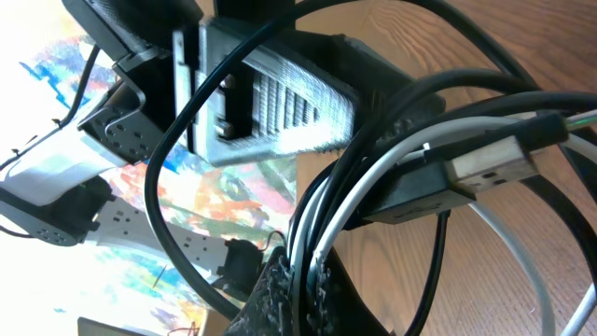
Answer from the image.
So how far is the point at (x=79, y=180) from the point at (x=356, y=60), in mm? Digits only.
299
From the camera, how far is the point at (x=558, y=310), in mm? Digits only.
190
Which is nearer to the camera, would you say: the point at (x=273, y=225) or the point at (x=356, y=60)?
point at (x=356, y=60)
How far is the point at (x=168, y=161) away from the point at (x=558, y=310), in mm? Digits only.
1105
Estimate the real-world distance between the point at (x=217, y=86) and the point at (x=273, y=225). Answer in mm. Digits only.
1144
